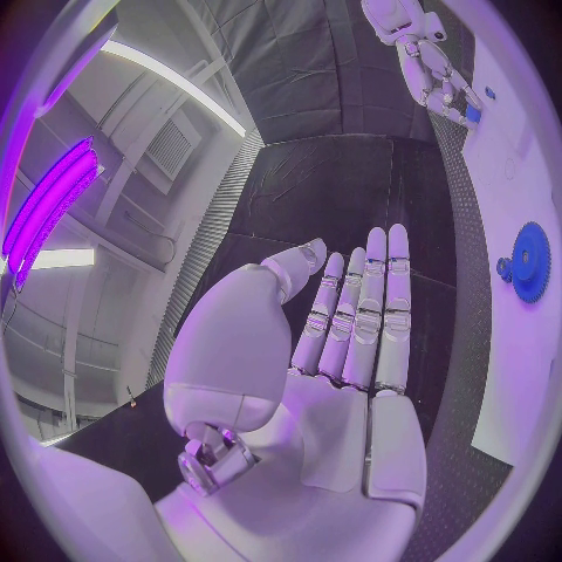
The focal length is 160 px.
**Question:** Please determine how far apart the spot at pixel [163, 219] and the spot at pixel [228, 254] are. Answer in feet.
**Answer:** Roughly 3.7 feet

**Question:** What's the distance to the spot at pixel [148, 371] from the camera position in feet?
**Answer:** Roughly 4.1 feet

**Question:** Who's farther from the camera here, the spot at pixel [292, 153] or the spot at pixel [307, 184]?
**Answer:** The spot at pixel [292, 153]

